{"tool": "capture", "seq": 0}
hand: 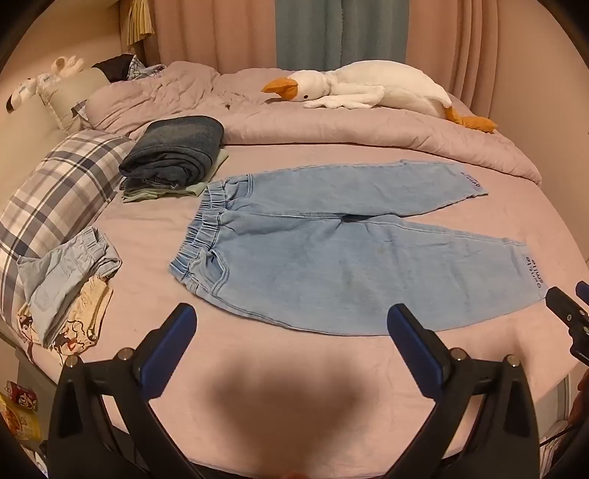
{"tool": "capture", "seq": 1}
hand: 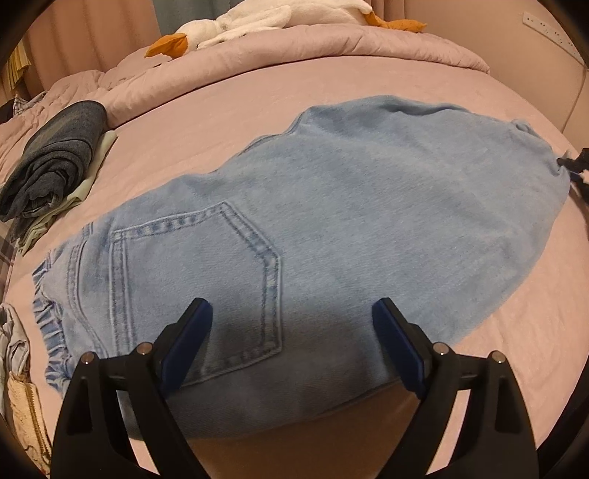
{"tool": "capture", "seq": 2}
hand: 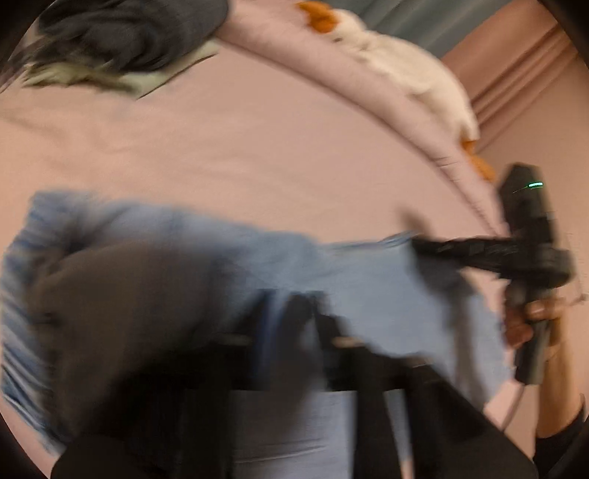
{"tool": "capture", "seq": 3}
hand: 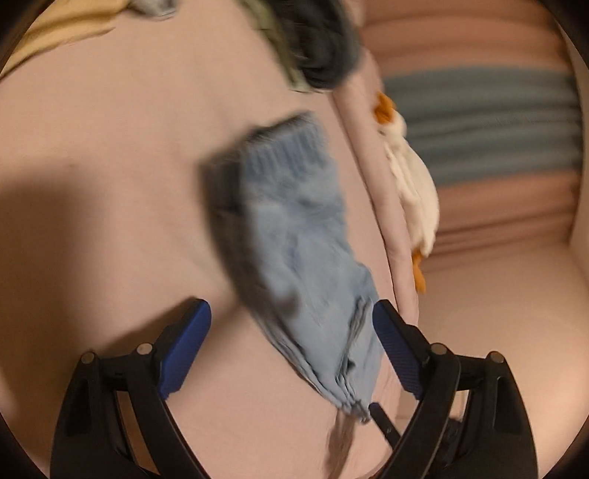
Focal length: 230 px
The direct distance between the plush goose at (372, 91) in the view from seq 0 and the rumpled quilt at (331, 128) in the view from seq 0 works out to 260 mm.
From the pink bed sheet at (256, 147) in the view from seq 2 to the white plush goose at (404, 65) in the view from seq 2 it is 605 mm.
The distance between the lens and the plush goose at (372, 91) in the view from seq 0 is 603 mm.
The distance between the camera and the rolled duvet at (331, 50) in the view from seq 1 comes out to 369 mm.
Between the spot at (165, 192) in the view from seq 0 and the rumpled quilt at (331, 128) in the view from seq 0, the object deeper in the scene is the rumpled quilt at (331, 128) in the view from seq 0.
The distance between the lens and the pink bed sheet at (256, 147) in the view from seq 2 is 194 mm.
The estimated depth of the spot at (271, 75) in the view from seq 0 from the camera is 871 mm.
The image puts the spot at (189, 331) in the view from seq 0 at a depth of 96 mm.
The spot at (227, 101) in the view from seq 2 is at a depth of 206 mm.
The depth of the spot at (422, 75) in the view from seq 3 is 875 mm.
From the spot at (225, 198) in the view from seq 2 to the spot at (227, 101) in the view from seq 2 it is 132 mm.
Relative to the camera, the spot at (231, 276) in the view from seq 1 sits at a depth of 121 mm.
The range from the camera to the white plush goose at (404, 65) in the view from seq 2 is 453 mm.
